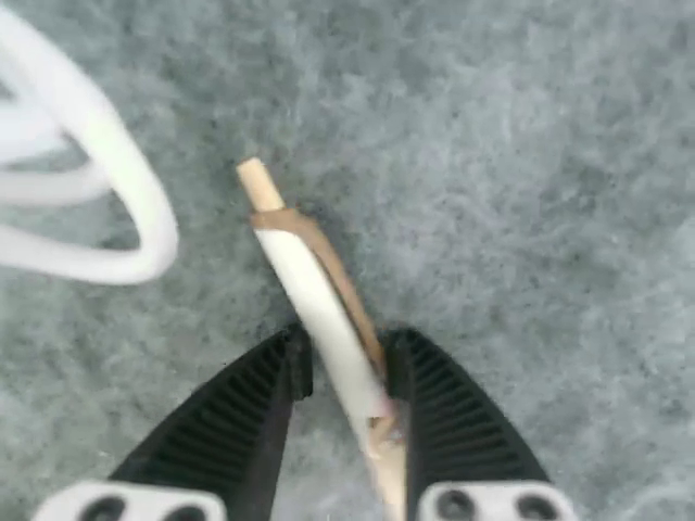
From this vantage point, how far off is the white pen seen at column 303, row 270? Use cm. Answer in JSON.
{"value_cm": 11.0}
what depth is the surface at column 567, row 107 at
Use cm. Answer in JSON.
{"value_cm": 11.0}
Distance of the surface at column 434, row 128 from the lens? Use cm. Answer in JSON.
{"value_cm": 11.1}
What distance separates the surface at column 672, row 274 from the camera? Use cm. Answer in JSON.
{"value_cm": 11.8}
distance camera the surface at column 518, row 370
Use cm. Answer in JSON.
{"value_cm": 12.4}
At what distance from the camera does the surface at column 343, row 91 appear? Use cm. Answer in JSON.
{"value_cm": 11.0}
